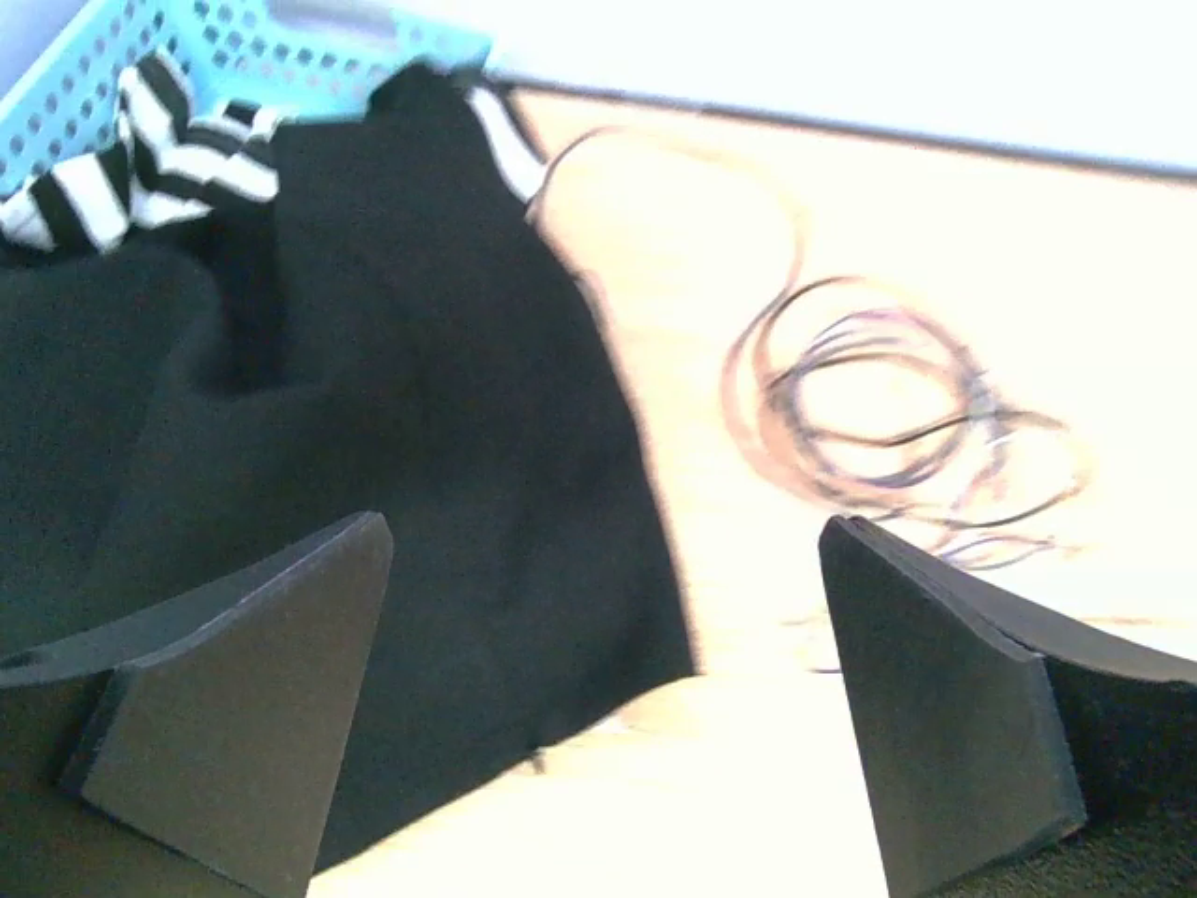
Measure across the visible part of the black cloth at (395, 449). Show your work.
Real size ≈ 25.3 cm
Endpoints: (21, 648), (601, 340)
Size in the image = √((601 − 21)² + (648 − 340)²) = 657 px
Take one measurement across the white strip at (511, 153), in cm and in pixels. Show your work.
Real size ≈ 6.5 cm
Endpoints: (468, 92), (538, 191)
Size in the image = √((538 − 468)² + (191 − 92)²) = 121 px
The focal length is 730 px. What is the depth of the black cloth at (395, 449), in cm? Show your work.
Distance from the camera = focal length × real size ÷ size in the image = 730 × 25.3 ÷ 657 = 28.1 cm
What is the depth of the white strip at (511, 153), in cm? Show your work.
Distance from the camera = focal length × real size ÷ size in the image = 730 × 6.5 ÷ 121 = 39.2 cm
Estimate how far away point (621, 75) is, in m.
0.507
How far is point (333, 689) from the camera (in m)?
0.121
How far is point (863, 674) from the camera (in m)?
0.124
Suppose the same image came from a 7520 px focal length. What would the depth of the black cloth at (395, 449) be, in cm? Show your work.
Distance from the camera = focal length × real size ÷ size in the image = 7520 × 25.3 ÷ 657 = 289.6 cm
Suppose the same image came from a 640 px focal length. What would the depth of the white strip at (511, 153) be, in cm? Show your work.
Distance from the camera = focal length × real size ÷ size in the image = 640 × 6.5 ÷ 121 = 34.4 cm
